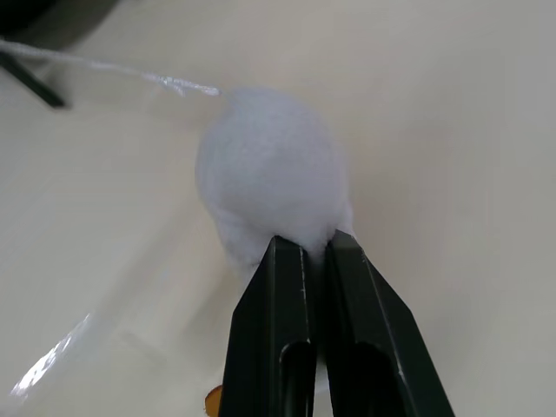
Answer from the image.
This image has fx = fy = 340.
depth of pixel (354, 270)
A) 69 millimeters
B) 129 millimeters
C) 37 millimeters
A
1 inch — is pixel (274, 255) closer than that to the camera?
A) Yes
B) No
B
